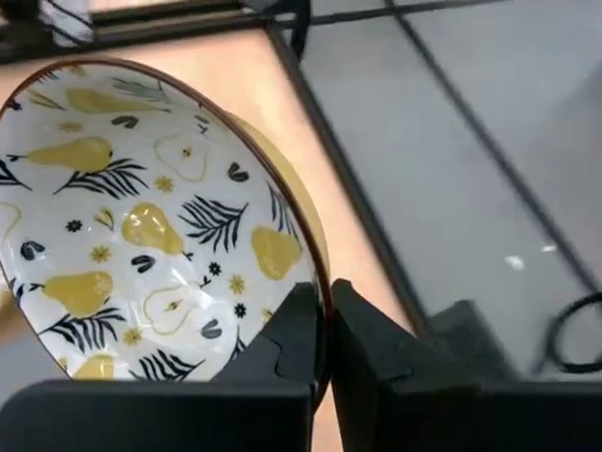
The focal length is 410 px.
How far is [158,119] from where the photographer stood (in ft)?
0.413

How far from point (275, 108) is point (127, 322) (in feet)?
1.712

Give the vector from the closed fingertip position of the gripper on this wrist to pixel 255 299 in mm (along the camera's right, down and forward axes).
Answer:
(-19, 6, 28)

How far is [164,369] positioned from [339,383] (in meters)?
0.083

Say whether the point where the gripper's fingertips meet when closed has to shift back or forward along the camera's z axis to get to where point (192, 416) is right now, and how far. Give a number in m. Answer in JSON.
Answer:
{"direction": "back", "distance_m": 0.075}

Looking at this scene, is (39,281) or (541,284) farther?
(541,284)

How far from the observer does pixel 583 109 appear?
2054 millimetres

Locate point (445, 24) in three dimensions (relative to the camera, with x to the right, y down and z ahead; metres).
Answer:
(0.790, -1.105, 2.261)

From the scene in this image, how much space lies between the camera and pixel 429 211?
65.24 inches

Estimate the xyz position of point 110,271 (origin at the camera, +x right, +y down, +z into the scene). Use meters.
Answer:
(-0.074, 0.018, 0.151)

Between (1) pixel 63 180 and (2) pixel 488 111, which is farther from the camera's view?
(2) pixel 488 111

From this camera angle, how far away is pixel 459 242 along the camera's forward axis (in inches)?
63.12

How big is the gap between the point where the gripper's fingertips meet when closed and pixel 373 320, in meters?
0.032

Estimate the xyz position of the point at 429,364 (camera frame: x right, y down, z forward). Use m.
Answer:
(0.020, 0.021, 0.063)

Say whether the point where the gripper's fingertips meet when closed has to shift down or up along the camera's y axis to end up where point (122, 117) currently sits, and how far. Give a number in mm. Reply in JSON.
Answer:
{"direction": "up", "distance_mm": 54}

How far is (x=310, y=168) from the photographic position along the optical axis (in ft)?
1.886

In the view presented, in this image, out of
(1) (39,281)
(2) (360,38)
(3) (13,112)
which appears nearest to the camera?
(3) (13,112)

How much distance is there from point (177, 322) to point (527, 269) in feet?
5.584

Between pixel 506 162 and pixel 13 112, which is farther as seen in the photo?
pixel 506 162

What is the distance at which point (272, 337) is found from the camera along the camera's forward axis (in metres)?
0.071

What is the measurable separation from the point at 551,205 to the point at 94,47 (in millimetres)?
1790

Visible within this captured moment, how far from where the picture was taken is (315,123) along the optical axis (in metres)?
0.611

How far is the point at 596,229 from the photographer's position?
5.632 ft

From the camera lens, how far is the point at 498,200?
1.725 meters

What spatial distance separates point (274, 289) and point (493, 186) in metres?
1.832

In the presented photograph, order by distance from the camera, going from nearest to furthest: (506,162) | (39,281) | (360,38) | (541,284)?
(39,281), (541,284), (506,162), (360,38)

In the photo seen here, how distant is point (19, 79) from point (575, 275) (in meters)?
1.833
